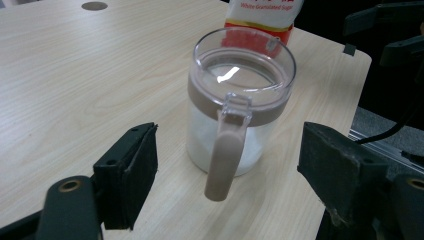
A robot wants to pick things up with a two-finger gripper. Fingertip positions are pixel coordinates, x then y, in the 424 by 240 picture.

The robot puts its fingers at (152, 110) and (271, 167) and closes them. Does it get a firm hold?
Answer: No

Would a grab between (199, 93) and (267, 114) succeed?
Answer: No

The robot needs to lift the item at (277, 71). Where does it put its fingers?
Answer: [[182, 87], [283, 124]]

